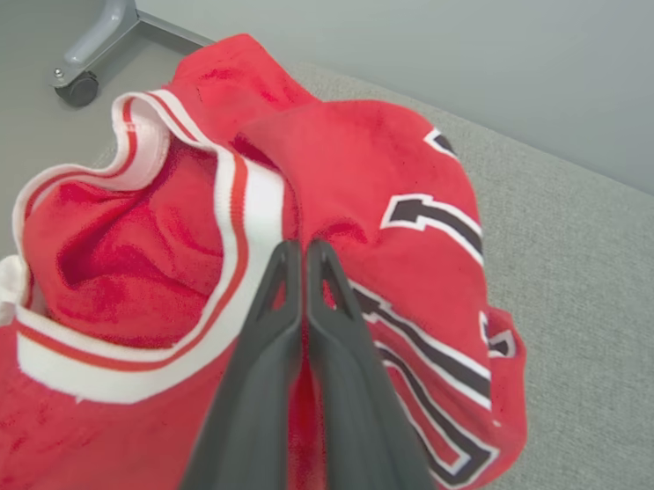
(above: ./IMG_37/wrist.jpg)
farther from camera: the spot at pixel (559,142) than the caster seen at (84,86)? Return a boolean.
false
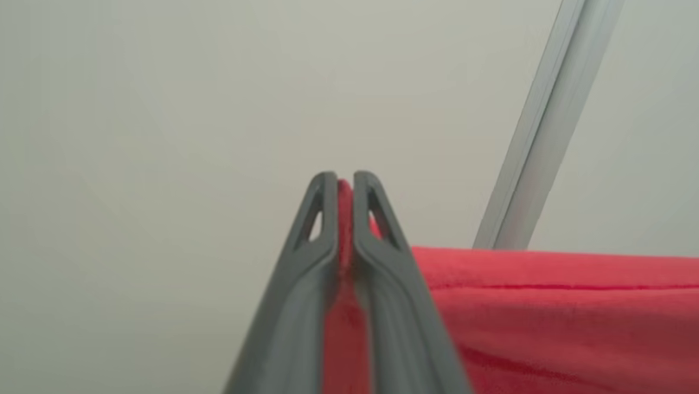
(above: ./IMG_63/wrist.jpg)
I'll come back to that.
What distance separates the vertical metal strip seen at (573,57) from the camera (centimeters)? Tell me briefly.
43.7 cm, roughly.
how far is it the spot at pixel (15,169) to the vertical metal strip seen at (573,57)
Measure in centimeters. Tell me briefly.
About 55.4 cm apart.
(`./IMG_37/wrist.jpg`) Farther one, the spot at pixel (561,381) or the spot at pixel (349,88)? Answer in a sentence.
The spot at pixel (349,88) is more distant.
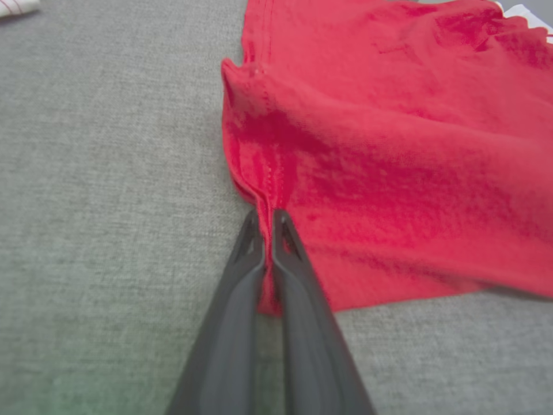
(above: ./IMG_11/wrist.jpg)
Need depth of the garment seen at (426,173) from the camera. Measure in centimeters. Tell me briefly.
Depth: 10.6 cm.
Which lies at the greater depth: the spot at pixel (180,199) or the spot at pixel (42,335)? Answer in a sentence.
The spot at pixel (180,199) lies farther out.
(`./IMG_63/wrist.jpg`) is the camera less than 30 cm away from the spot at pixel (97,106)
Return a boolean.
false
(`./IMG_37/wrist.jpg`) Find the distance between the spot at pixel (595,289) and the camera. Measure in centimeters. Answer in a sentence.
That's 26.8 cm.
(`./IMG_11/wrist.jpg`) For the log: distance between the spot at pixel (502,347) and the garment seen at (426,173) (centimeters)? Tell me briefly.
Approximately 6.3 cm.
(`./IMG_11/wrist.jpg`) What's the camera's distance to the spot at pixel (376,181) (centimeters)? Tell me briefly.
10.6 cm from the camera.
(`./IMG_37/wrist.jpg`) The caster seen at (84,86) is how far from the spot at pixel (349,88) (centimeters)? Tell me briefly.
Estimated: 61.8 cm.
